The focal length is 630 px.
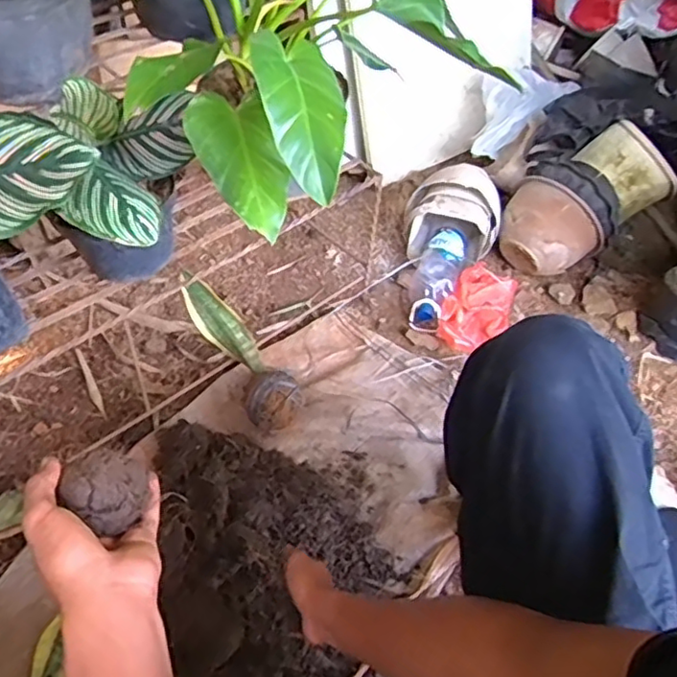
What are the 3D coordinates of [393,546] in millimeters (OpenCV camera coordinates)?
(80, 302, 913)

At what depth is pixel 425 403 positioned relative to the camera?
1105 millimetres

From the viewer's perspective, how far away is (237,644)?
784 mm

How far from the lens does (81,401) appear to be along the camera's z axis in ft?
3.639

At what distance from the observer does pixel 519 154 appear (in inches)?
55.74

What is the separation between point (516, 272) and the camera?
1.354 meters

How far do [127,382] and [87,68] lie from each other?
532 millimetres

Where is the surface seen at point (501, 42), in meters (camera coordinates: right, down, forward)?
(0.415, -0.751, 1.595)

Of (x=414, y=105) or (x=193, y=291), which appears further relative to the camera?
(x=414, y=105)

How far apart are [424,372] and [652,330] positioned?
1.455 ft

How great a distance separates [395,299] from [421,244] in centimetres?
15.8

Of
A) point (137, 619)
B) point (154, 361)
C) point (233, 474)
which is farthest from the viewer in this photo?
point (154, 361)

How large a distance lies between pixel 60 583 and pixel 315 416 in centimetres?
71.4

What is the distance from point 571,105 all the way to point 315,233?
0.631 metres

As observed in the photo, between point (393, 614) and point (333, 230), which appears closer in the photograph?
point (393, 614)

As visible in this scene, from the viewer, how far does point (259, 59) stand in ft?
2.004

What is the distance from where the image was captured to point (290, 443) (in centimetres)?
104.3

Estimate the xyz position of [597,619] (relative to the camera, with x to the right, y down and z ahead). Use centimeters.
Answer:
(18.8, 20.4, 45.6)

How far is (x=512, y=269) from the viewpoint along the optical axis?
1.360m

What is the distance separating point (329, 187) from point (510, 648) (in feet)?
1.429

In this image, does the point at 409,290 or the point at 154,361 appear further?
the point at 409,290

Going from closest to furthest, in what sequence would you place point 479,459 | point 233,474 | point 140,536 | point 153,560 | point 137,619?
point 137,619, point 153,560, point 140,536, point 479,459, point 233,474

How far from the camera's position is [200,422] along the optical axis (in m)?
1.064
